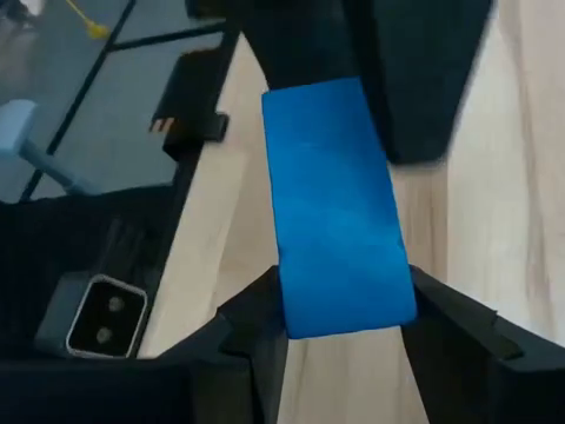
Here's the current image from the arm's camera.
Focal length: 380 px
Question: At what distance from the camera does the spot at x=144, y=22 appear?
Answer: approx. 88.5 in

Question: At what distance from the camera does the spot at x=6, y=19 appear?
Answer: approx. 116.8 in

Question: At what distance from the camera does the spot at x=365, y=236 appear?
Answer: approx. 3.5 in

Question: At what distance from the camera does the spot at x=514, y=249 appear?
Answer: approx. 7.3 in

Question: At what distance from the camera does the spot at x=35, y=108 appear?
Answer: approx. 23.8 in

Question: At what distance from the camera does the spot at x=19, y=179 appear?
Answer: approx. 76.6 in

